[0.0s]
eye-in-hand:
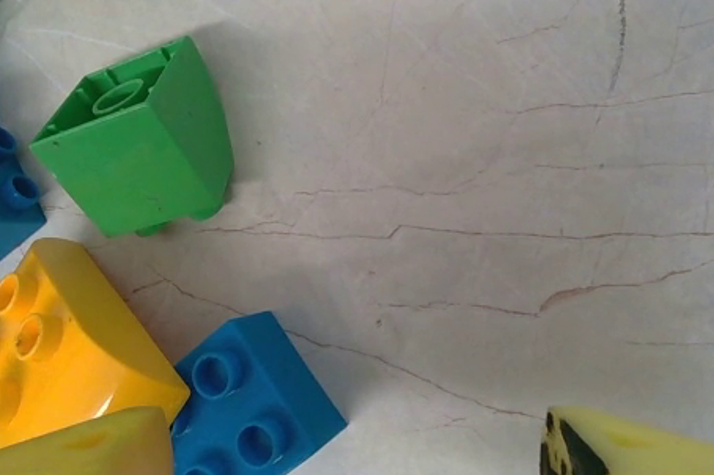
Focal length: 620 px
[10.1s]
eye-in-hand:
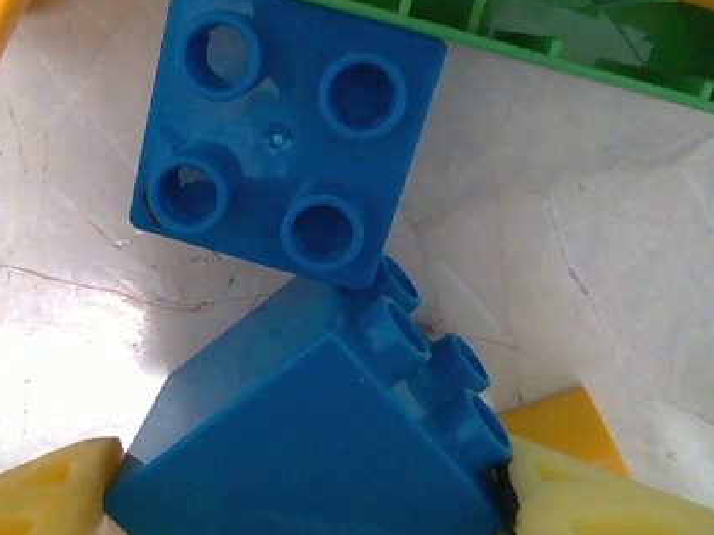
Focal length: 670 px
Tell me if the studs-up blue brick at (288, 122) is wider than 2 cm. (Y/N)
Y
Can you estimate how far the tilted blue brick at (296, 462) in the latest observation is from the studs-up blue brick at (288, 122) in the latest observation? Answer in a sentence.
The actual distance between the studs-up blue brick at (288, 122) in the latest observation and the tilted blue brick at (296, 462) in the latest observation is close to 3.9 cm.
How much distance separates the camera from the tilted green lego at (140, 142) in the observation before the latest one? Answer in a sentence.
Measured from the camera, the tilted green lego at (140, 142) in the observation before the latest one is 12.8 cm away.
